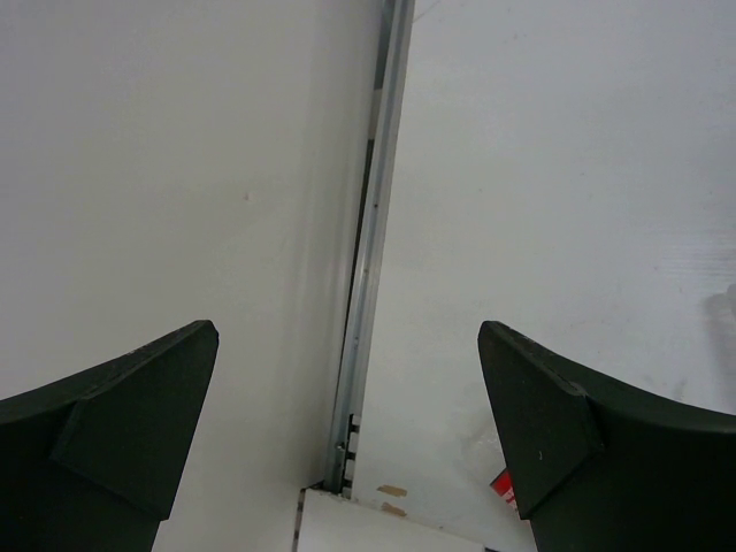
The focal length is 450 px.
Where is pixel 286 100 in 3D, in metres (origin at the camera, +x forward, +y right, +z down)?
(0.441, -0.083, -0.179)

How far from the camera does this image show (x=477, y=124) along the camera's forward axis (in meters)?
0.487

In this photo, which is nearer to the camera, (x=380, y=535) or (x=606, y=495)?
(x=606, y=495)

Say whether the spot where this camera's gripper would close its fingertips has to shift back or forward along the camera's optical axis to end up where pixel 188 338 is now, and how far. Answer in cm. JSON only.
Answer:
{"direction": "back", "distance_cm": 2.8}

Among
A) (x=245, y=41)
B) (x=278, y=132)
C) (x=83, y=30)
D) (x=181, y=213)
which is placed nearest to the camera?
(x=83, y=30)

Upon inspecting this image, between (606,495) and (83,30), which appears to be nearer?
(606,495)

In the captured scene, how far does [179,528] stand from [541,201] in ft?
1.387

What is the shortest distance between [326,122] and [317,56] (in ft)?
0.227

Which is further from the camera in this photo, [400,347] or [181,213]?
[400,347]

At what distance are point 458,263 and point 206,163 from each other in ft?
0.851

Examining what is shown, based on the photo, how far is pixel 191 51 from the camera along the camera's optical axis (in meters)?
0.328

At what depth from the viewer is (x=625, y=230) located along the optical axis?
1.334 feet

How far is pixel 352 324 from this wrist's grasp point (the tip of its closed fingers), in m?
0.411

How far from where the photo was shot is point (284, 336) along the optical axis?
1.495ft

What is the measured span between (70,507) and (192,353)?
55 millimetres

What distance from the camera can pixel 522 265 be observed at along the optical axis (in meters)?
0.440

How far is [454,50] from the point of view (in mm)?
516

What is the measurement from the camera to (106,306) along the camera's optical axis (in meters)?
0.273

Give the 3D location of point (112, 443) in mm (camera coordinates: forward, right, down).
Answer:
(84, -49, 30)

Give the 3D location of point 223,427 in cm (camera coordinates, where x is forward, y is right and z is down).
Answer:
(37.6, -12.4, 12.1)

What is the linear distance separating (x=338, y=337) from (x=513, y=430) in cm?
44.8

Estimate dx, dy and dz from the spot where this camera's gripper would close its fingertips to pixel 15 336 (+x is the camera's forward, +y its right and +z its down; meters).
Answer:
(0.077, -0.175, 0.011)

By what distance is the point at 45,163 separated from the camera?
0.238 metres

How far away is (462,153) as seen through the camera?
488 millimetres

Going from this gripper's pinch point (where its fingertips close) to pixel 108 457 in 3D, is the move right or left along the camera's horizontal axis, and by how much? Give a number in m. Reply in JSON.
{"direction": "left", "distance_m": 0.043}

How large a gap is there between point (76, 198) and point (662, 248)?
1.464 ft

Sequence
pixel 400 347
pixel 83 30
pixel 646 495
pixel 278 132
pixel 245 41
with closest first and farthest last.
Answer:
1. pixel 646 495
2. pixel 83 30
3. pixel 245 41
4. pixel 278 132
5. pixel 400 347
